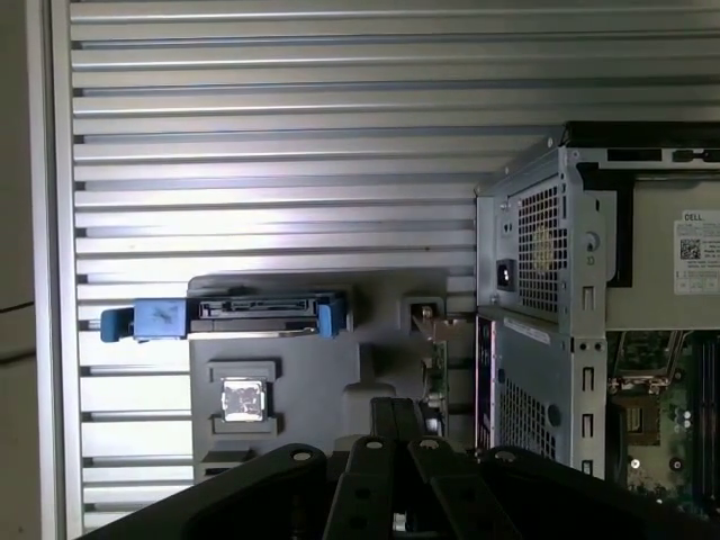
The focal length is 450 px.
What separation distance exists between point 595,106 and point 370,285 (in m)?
0.245

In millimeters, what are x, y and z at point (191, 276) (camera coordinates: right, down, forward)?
(-144, 1, 377)

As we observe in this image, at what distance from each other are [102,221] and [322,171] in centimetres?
19.2

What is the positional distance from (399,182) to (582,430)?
237mm

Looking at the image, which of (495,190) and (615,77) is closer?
(495,190)

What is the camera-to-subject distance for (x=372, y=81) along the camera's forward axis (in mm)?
375

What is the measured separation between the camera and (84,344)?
1.238 feet

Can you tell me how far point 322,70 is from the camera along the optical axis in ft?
1.229

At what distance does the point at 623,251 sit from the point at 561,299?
3.6 cm

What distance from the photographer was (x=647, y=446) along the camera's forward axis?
36.7 cm

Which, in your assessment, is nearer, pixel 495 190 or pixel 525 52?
pixel 495 190

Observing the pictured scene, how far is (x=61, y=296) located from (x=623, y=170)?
1.381 feet

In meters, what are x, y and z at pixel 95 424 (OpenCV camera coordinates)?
(-0.229, 0.128, 0.379)

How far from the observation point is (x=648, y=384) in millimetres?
361

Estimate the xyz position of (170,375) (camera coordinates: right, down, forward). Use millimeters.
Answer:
(-162, 85, 377)

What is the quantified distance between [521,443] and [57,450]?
1.246 ft

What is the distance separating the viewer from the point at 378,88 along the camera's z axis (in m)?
0.375

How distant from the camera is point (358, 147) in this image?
1.232 feet

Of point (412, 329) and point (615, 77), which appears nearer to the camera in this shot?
point (412, 329)

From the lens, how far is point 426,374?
0.321m

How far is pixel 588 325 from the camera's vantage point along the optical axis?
0.207 metres
